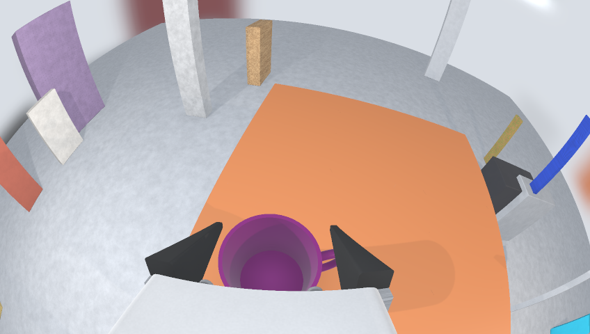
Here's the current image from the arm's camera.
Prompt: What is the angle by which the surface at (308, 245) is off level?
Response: 89 deg

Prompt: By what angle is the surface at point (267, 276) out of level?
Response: 0 deg

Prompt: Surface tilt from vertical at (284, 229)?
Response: 1 deg

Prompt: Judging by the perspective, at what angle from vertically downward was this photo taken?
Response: 40 deg

